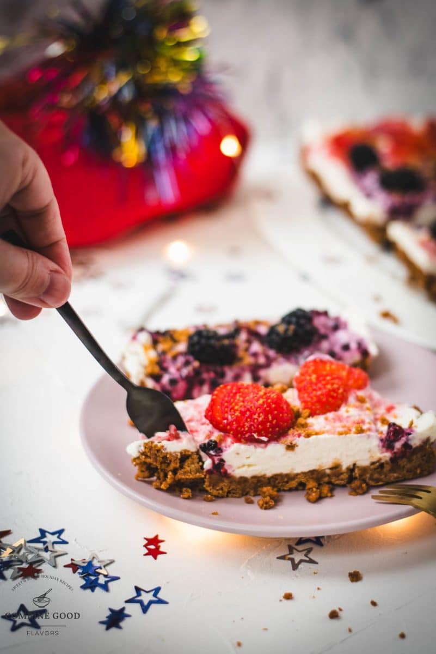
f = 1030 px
How long is the dessert slice seen at [239, 352] at its longest point? Give it in inches. Roughly is fine.
=> 4
Does the red strawberry seen at [249, 411] measure less than 2in from side to side?
=> Yes.
Please report the distance between the lens and the dessert slice seen at [239, 352]. Give it in inches. Roughly is fine.
=> 18
Next: overall length of the blackberry seen at [292, 332]. Give it in inches. Roughly is fine.
=> 1
In terms of depth, which comes first from the camera: the blackberry seen at [292, 332] or the star-shaped confetti seen at [148, 601]?
=> star-shaped confetti
Between the star-shaped confetti seen at [148, 601] and the dessert slice seen at [239, 352], what's the distance? Give it in inches. Roughly is fine.
=> 5
